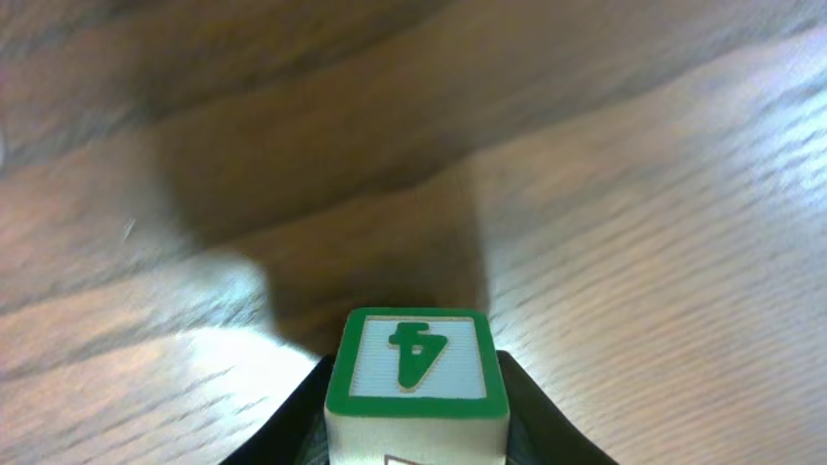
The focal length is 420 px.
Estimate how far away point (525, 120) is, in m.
0.079
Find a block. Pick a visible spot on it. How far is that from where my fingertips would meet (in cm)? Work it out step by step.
Where the fingertips would meet: pixel (408, 384), depth ~ 9.5 cm
Block: pixel (418, 401), depth ~ 6.7 cm
Ahead = object depth - fingertip depth = 6.7 - 9.5 = -2.8 cm
Right of the fingertips ~ 0.2 cm
Down from the fingertips ~ -0.7 cm
Total distance = sqrt(ahead**2 + right**2 + down**2) = sqrt((-2.8)**2 + 0.2**2 + (-0.7)**2) = 2.9 cm
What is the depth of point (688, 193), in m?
0.093
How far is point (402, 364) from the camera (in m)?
0.074
